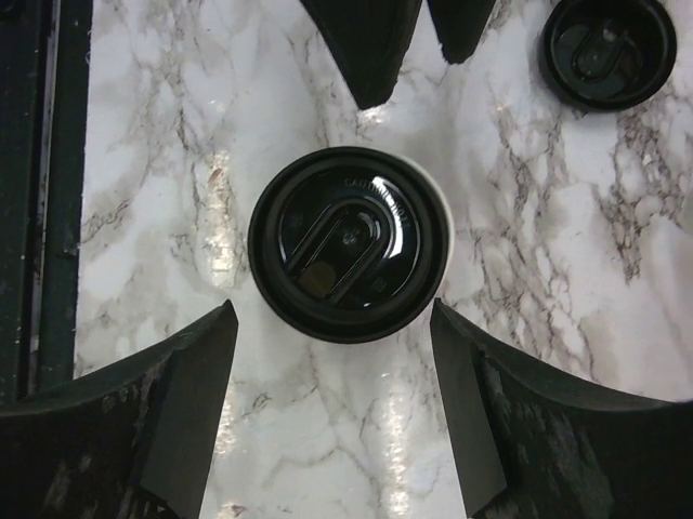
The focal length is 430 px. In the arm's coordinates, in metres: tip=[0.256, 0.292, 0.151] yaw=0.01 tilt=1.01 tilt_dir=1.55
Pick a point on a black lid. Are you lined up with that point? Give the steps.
Black lid: pixel (348, 235)
Going straight down, the gripper lands at: (331, 318)
Gap right in the picture ~ 0.007 m
Gap up in the picture ~ 0.035 m
Picture right, in the arm's axes = (cos(yaw), sin(yaw)) = (cos(0.01), sin(0.01)) = (1.000, 0.010)
Picture up, in the arm's axes = (-sin(yaw), cos(yaw)) = (-0.010, 1.000)
Move = gap right * picture right + gap up * picture up = 0.007 * (1.000, 0.010) + 0.035 * (-0.010, 1.000) = (0.007, 0.035) m
Target = tip + move = (0.256, 0.292) + (0.007, 0.035) = (0.263, 0.327) m
Distance to move = sqrt(0.007**2 + 0.035**2) = 0.036 m
Lined up (within 0.02 m)? 0.036 >= 0.02, so no
